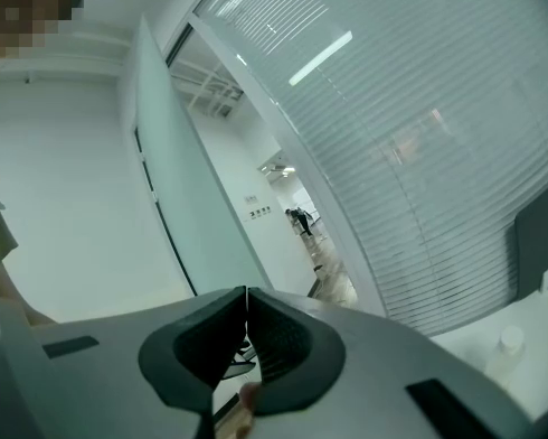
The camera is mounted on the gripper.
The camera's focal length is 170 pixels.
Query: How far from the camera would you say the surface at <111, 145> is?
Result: Roughly 0.92 m.
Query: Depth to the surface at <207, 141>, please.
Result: Roughly 1.97 m.
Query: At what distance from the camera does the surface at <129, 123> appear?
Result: Roughly 0.90 m.
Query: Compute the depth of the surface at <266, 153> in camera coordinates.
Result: Roughly 2.46 m.
